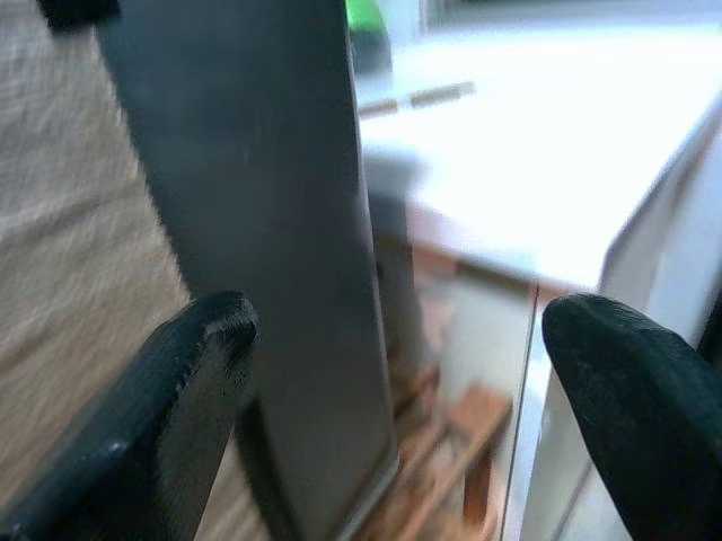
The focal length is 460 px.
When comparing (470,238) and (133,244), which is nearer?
(133,244)

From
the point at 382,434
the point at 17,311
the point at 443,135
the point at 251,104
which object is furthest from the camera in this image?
the point at 443,135

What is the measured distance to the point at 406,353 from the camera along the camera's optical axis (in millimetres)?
460

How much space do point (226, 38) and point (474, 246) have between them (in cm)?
23.5

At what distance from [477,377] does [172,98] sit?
13.99 inches

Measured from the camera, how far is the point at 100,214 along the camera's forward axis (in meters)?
0.120

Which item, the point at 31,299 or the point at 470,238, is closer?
the point at 31,299

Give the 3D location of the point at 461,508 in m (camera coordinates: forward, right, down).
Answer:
(0.481, 0.102, 0.252)

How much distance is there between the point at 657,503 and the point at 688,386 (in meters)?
0.018

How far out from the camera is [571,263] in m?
0.287

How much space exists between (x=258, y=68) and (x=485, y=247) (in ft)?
0.715

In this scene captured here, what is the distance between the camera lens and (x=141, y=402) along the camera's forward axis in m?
0.060

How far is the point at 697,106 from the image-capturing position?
20.18 inches

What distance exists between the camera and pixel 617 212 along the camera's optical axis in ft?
1.023

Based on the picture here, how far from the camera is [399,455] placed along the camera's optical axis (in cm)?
35.7

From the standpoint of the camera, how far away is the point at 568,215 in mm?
314

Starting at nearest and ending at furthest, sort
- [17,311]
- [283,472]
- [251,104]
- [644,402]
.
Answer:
[644,402]
[17,311]
[251,104]
[283,472]

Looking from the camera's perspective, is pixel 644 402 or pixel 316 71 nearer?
pixel 644 402

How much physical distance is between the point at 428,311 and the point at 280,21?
0.978 ft

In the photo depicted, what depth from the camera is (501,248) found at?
317 millimetres

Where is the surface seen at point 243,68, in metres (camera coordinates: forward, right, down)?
(0.146, -0.039, -0.064)

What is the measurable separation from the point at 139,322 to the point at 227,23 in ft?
0.306

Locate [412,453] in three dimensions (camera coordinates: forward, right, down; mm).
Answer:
(370, 38, 148)
